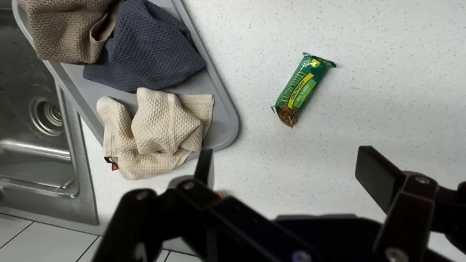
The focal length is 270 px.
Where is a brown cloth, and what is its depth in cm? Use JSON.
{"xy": [71, 24], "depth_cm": 43.8}
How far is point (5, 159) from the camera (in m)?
0.77
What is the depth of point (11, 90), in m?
0.74
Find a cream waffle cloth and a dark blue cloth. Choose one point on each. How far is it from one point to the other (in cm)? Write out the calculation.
Cream waffle cloth: pixel (151, 143), depth ≈ 46.6 cm
Dark blue cloth: pixel (149, 59), depth ≈ 42.2 cm
Offset across the image ≈ 13.6 cm
Depth offset = 46.6 - 42.2 = 4.4 cm
Total distance = √(offset across the image² + depth offset²) = √(13.6² + 4.4²) = 14.3 cm
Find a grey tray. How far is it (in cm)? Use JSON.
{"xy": [83, 91], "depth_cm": 54.0}
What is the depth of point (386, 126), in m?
0.45
